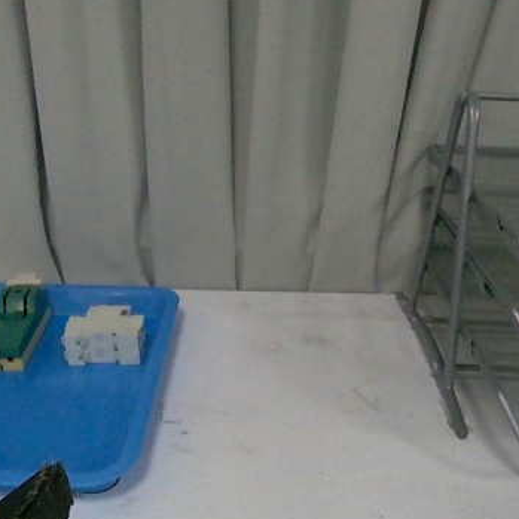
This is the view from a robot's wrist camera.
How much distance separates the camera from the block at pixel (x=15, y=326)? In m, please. 0.611 meters.
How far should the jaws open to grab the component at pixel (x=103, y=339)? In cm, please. 8.0 centimeters.
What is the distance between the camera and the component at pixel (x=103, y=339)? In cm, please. 58.7 centimeters.
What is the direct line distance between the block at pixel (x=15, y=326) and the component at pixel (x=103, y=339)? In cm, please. 10.1 centimeters.
